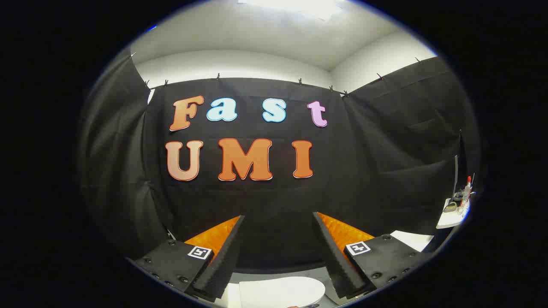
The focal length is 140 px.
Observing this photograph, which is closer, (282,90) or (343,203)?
(343,203)

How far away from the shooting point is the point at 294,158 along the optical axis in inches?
41.76

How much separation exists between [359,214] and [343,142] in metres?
0.81

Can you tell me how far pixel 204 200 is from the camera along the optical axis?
868 mm

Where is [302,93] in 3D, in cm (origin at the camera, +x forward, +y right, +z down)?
(133.8, 25.6, -81.0)

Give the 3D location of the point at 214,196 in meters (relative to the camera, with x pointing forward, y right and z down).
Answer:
(0.882, -0.444, 0.293)

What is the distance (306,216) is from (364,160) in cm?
79.7

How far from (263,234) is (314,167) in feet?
2.38

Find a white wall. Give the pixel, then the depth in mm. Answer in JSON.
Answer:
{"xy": [239, 64], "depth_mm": 1801}

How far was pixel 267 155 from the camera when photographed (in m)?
1.00

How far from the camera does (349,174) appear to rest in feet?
3.74

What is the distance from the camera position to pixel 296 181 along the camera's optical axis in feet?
3.36

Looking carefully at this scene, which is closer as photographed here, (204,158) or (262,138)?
(204,158)

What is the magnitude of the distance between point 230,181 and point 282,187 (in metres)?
0.38

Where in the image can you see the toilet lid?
[282,291]

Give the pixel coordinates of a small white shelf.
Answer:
(449,220)

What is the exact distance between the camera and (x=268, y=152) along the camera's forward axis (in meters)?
1.01

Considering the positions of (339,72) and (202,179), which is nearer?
(202,179)

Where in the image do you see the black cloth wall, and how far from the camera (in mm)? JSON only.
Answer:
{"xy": [385, 149], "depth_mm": 1000}

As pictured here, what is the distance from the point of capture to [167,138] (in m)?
0.88

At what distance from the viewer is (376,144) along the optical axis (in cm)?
108.2

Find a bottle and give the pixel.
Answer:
(467, 186)
